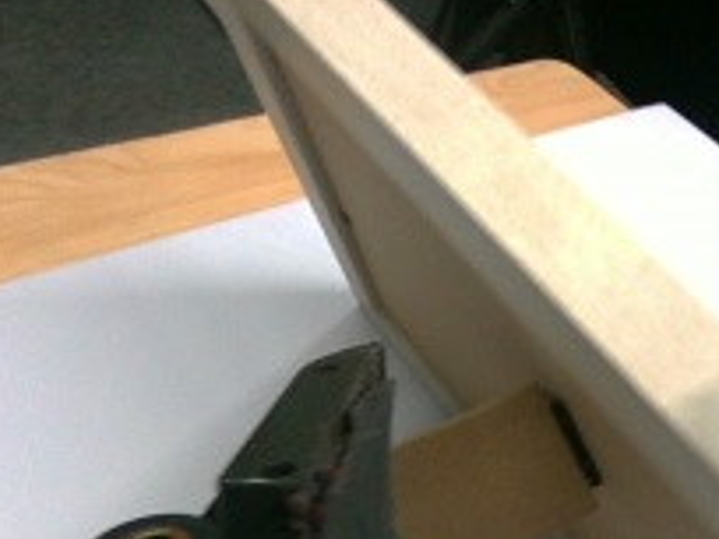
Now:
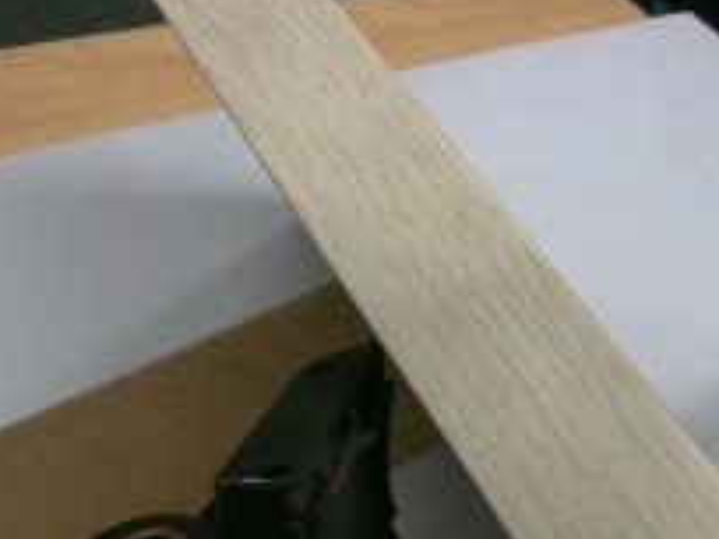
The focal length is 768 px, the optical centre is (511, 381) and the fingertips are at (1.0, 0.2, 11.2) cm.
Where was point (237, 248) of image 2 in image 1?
[298, 343]
